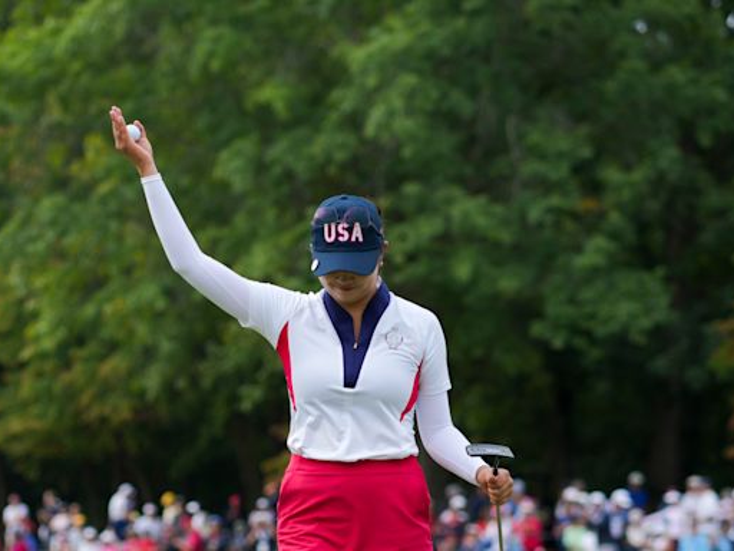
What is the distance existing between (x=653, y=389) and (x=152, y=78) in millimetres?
13697

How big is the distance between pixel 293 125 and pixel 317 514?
23316 mm

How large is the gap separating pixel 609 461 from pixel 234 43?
18346mm

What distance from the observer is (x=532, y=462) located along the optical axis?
42.3 meters

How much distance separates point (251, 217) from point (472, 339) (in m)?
4.15

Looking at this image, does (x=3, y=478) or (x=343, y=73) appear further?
(x=3, y=478)

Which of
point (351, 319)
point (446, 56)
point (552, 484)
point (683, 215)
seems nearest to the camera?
point (351, 319)

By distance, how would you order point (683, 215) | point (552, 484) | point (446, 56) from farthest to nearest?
point (552, 484), point (683, 215), point (446, 56)

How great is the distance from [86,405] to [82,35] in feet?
38.5

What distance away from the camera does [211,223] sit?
29.9 m

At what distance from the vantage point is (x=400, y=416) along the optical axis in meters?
5.77

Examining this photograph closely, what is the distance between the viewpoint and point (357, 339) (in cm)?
575

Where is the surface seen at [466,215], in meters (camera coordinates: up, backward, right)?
(0.90, -26.38, 1.51)

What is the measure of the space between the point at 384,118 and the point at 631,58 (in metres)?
4.97

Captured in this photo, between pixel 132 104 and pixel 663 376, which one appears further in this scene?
pixel 663 376

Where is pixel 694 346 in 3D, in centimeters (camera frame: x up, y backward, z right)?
(-137, -3379, 633)

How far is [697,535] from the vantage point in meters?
21.5

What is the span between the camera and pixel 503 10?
27839 mm

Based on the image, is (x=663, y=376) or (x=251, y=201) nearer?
(x=251, y=201)

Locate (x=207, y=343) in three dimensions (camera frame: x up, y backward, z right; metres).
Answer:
(-1.23, -31.58, -2.90)

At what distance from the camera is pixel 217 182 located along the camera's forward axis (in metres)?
30.0

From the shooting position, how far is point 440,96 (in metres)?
26.9

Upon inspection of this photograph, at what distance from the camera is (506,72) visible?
28137 millimetres
